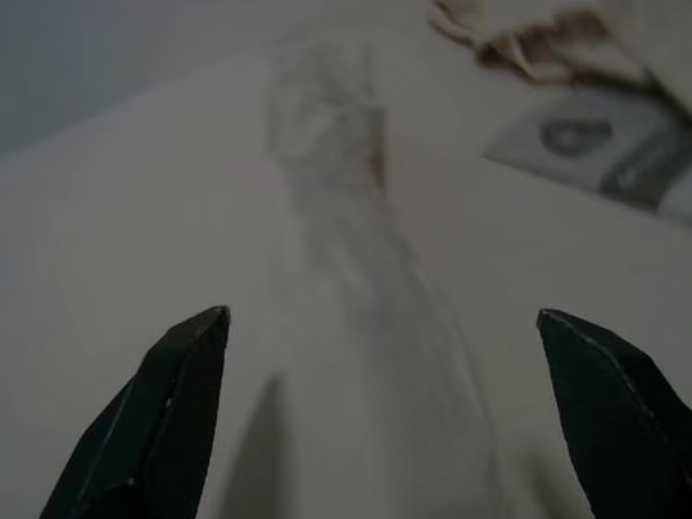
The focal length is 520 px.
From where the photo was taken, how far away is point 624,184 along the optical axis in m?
0.31

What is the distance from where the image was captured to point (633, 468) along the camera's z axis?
0.257 feet

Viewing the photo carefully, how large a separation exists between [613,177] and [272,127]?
21.0 cm

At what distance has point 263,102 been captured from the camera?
0.30 meters

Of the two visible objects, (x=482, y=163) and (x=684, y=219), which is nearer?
(x=684, y=219)

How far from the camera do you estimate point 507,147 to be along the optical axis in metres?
0.38

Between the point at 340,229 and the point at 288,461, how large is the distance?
0.322 ft

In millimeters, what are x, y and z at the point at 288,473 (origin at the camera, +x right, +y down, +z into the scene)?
(-15, 55, 135)

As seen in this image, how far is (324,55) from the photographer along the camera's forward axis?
365 mm

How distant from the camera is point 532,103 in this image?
1.363 ft

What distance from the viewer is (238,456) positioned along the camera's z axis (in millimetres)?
143

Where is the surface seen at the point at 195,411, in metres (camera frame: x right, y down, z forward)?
(-0.025, 0.025, 0.087)

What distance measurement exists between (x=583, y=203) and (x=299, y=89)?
183mm

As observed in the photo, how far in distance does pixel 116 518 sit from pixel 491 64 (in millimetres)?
505

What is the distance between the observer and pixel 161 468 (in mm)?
72

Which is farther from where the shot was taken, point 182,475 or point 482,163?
point 482,163

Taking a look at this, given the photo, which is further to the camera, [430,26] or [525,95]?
[430,26]

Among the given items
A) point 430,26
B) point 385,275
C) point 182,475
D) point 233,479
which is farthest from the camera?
point 430,26

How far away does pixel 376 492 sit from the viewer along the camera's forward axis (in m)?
0.12

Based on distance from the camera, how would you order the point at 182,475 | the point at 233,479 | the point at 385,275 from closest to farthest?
the point at 182,475
the point at 233,479
the point at 385,275

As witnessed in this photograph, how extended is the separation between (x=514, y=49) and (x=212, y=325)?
439mm

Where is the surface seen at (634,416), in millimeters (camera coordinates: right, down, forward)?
(43, 24, 78)

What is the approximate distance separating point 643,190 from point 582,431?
25.9cm
